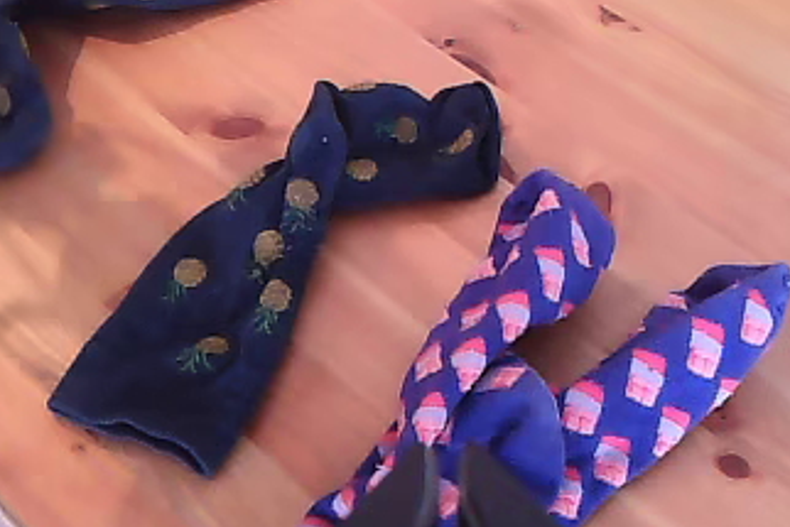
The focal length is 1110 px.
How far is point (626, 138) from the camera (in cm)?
57.9
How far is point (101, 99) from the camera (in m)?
0.580
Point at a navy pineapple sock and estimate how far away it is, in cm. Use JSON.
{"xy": [175, 373], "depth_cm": 46.7}
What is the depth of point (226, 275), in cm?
49.5
